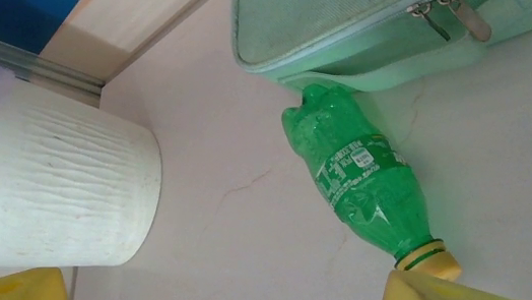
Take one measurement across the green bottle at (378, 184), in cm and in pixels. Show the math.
Real span ≈ 5.5 cm
Opposite edges: (338, 217), (405, 163)
Apparent span = √((405 − 338)² + (217 − 163)²) = 86 px
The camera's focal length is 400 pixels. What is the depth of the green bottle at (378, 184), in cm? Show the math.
Distance from the camera = focal length × real span ÷ apparent span = 400 × 5.5 ÷ 86 = 25.6 cm
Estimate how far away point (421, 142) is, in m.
0.287
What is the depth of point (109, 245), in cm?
52.5
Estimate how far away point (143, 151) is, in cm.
55.4
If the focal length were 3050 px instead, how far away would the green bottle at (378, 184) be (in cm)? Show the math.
Distance from the camera = focal length × real span ÷ apparent span = 3050 × 5.5 ÷ 86 = 195.1 cm
